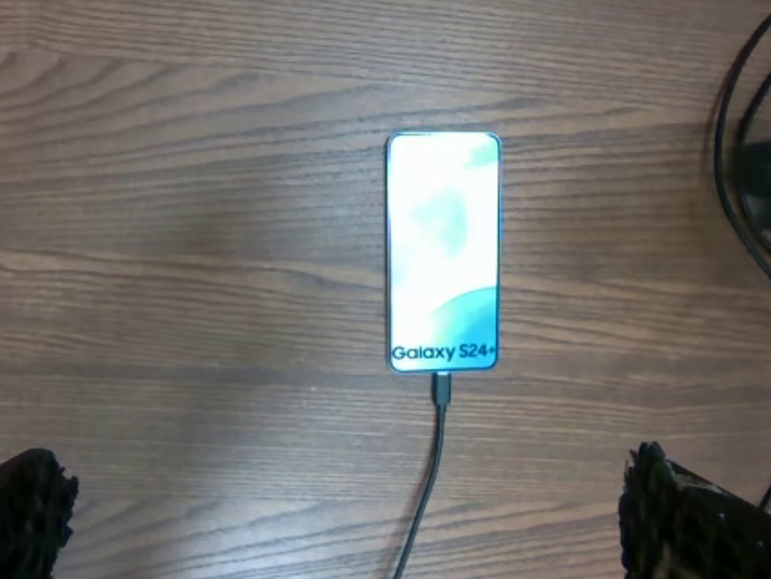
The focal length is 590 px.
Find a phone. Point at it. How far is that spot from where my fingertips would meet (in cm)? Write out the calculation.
Where the fingertips would meet: pixel (346, 484), depth ≈ 9.5 cm
Phone: pixel (442, 163), depth ≈ 38.4 cm
Ahead = object depth − fingertip depth = 38.4 − 9.5 = 28.9 cm
Right of the fingertips ≈ 5.9 cm
Down from the fingertips ≈ -10.7 cm
Distance = √(ahead² + right² + down²) = √(28.9² + 5.9² + (-10.7)²) = 31.4 cm
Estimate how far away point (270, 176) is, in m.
0.38
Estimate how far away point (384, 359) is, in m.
0.40
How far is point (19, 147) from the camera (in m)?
0.36
